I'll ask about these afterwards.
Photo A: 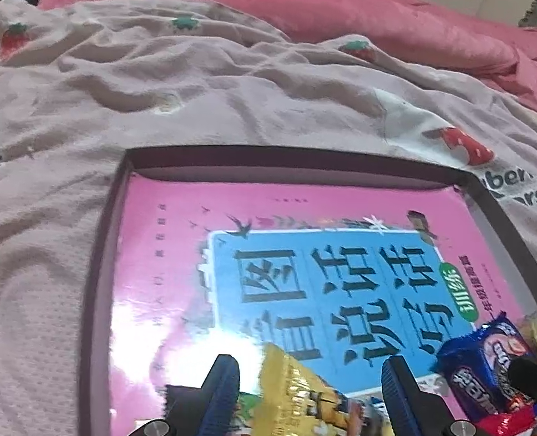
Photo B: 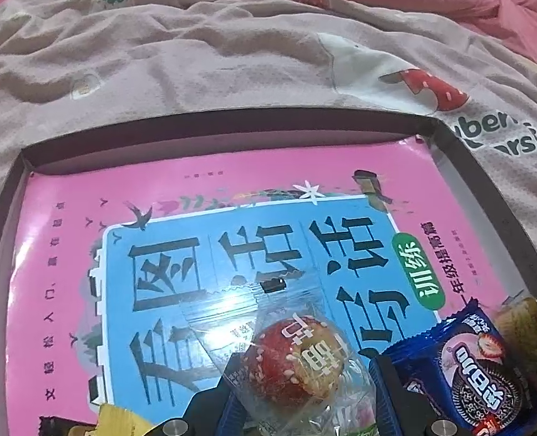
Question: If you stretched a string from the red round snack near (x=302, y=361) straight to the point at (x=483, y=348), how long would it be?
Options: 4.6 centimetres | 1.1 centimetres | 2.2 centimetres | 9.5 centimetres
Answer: 9.5 centimetres

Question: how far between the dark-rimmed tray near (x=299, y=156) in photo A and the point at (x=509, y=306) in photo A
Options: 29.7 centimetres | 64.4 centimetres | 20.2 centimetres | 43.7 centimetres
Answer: 20.2 centimetres

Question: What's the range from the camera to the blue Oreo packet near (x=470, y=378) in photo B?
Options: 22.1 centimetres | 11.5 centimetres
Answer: 11.5 centimetres

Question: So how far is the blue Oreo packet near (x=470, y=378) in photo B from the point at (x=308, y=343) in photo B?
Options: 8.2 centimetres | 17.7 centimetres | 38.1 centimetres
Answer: 8.2 centimetres

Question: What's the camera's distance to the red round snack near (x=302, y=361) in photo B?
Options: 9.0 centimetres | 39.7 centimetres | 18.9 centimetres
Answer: 9.0 centimetres

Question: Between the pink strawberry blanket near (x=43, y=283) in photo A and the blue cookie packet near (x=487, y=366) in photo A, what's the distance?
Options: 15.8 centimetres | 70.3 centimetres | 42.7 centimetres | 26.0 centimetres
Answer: 26.0 centimetres

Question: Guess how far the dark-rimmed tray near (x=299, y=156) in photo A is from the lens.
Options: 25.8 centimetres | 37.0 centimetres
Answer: 25.8 centimetres

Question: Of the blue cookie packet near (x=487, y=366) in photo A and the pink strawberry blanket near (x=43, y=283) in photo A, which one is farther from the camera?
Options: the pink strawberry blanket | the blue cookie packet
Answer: the pink strawberry blanket

